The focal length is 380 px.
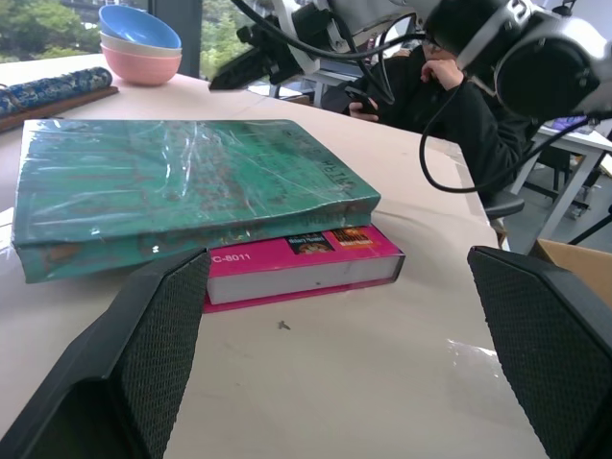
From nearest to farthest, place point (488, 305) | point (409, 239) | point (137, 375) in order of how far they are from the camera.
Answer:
1. point (137, 375)
2. point (488, 305)
3. point (409, 239)

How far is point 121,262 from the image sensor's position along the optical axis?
21.2 centimetres

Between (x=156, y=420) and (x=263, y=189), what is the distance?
22.2 cm

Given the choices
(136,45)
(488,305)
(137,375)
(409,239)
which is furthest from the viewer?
(136,45)

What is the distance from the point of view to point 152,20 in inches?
26.08

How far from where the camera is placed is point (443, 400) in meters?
0.206

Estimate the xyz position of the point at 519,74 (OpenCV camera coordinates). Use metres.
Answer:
(0.159, -0.116, 0.279)

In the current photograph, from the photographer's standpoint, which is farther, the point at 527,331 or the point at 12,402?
the point at 12,402

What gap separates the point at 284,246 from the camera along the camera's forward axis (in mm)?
258

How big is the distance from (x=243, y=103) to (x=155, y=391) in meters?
0.707

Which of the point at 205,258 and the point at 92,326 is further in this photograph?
the point at 205,258

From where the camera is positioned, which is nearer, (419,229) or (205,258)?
(205,258)

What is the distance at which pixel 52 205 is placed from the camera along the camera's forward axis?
0.700 ft

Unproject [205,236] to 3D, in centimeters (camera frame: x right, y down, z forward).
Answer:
(-6.2, 0.5, 23.3)

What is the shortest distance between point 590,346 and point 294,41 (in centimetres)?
30.5

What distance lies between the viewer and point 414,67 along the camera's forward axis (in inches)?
37.81

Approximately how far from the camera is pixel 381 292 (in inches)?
11.03

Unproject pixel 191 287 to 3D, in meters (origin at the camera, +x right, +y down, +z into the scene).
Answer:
(-0.026, 0.013, 0.087)

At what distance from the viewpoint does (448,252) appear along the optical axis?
349mm

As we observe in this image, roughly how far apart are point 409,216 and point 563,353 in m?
0.345

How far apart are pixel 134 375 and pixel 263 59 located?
0.334 meters

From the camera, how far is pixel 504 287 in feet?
0.281
